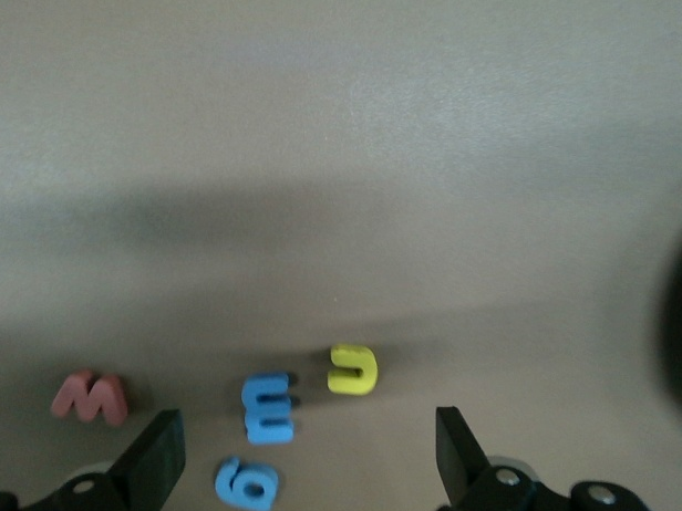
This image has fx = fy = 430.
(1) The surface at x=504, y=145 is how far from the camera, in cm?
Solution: Its depth is about 20.2 cm.
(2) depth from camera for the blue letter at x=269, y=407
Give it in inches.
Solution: I'd say 8.6 in.
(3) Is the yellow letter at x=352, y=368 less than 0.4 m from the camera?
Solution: yes
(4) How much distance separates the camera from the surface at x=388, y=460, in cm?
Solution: 23.5 cm from the camera.
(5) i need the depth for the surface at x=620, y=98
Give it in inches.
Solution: Looks like 7.8 in.
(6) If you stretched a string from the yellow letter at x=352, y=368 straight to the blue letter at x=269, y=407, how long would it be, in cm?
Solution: ~4.7 cm
